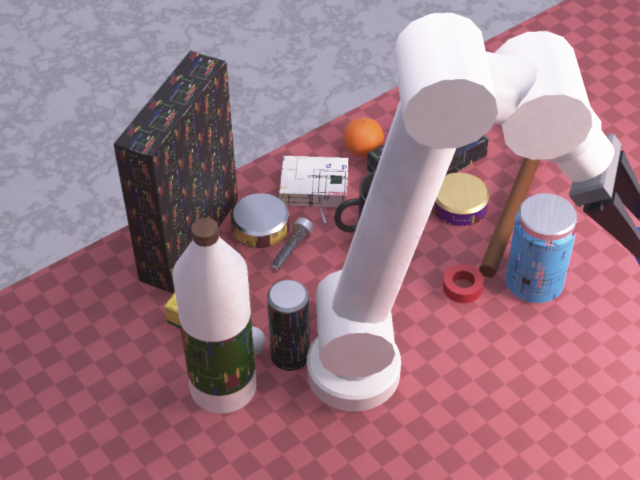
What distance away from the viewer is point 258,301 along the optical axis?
1.673 metres

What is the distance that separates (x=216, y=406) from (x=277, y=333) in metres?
0.123

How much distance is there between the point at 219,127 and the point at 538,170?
0.516 meters

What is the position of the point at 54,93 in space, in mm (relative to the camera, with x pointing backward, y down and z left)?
(-3173, -390, 707)

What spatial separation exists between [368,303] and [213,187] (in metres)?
0.379

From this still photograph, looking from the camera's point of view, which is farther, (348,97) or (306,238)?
(348,97)

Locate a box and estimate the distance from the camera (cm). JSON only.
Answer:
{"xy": [177, 165], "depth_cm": 156.0}

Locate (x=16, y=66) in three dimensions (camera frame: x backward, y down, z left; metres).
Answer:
(-3.247, -0.473, 0.827)

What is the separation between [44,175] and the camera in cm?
296.9

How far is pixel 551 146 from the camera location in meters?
1.272

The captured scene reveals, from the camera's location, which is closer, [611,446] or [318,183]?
[611,446]

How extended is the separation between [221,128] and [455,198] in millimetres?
363

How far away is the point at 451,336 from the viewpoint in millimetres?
1631

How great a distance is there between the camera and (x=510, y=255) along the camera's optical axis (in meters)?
1.643

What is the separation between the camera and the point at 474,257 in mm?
1725

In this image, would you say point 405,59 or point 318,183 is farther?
point 318,183

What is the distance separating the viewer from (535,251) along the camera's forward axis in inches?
62.38

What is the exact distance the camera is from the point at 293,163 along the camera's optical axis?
181.7 cm

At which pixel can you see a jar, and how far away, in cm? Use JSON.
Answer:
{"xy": [541, 247], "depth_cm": 157.5}
